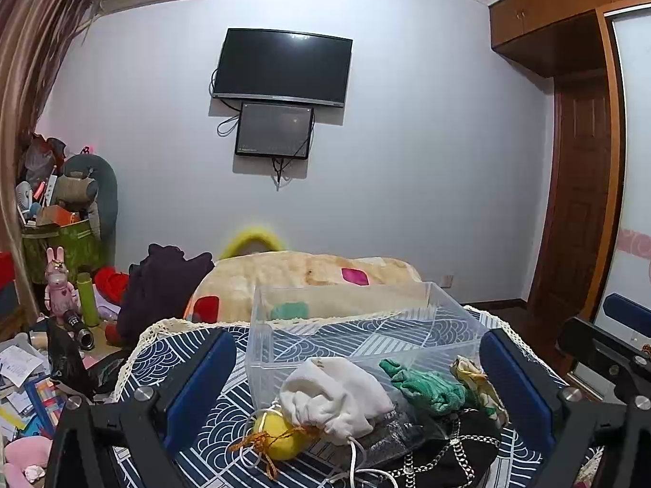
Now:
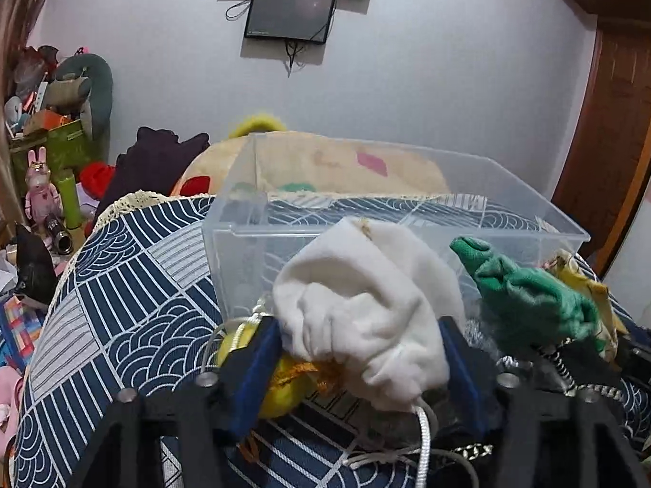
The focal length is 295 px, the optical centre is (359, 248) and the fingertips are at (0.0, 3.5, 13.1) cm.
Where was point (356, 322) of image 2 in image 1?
[317, 407]
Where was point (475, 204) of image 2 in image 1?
[428, 315]
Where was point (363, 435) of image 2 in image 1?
[337, 467]
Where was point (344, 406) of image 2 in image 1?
[326, 453]
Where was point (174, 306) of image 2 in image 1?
[220, 403]
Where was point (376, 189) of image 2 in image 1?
[358, 302]
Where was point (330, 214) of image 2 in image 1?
[316, 339]
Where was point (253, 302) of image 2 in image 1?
[270, 399]
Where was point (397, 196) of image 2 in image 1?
[368, 316]
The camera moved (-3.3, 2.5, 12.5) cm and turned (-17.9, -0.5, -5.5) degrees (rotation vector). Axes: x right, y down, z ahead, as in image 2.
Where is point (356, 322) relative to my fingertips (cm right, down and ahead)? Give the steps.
Match in image 1: (317, 407)
Lens distortion: too large to triangulate
Depth ≈ 8.8 cm
Right of the camera = (x − centre x) × depth ÷ focal length = (356 − 359) × 8.8 ÷ 295 = -0.1 cm
Down from the camera = (y − centre y) × depth ÷ focal length = (322 − 248) × 8.8 ÷ 295 = 2.2 cm
Offset = (right, down, depth) − fingertips = (-0.1, 2.2, 8.8) − (0.0, 3.5, 13.1) = (-0.1, -1.3, -4.3) cm
Would closing now pinch that exact spot? no
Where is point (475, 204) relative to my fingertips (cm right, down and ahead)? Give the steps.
Match in image 1: (428, 315)
Lens distortion: too large to triangulate
Depth ≈ 33.5 cm
Right of the camera ≈ 14.0 cm
Down from the camera ≈ -5.3 cm
Offset = (right, down, depth) − fingertips = (14.0, -5.3, 33.5) − (0.0, 3.5, 13.1) = (14.0, -8.8, 20.4) cm
Would closing now pinch that exact spot? no
